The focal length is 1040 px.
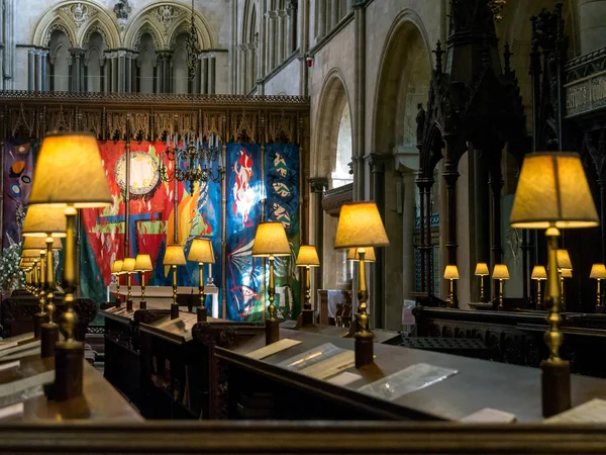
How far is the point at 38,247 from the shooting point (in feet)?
25.8

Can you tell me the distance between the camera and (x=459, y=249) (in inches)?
580

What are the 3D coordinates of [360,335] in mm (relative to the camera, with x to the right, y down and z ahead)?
(292, 551, 5344)

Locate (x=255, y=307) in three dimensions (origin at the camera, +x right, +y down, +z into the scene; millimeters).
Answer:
(-1030, 1724, 22406)

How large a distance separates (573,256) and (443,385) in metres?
7.12

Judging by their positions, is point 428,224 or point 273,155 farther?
point 273,155

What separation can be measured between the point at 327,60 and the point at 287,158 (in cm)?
234

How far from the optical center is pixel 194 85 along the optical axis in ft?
112

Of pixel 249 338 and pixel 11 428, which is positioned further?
pixel 249 338

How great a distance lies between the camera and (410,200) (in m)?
19.0

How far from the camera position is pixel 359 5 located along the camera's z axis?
19.3 m

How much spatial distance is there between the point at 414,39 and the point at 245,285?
7.22m

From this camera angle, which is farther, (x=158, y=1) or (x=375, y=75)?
(x=158, y=1)

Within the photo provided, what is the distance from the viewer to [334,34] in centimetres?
2141

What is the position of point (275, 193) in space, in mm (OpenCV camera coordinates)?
(-604, -736, 22688)

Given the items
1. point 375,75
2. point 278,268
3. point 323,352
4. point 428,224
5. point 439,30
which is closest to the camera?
point 323,352

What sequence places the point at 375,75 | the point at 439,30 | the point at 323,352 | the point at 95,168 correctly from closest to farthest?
the point at 95,168, the point at 323,352, the point at 439,30, the point at 375,75

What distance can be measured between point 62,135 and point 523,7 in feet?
41.1

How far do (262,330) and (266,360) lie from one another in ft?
4.89

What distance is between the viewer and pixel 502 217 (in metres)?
15.3

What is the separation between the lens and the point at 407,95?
18281 millimetres

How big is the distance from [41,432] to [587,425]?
1.23 m

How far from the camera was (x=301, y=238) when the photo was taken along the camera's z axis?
22641mm
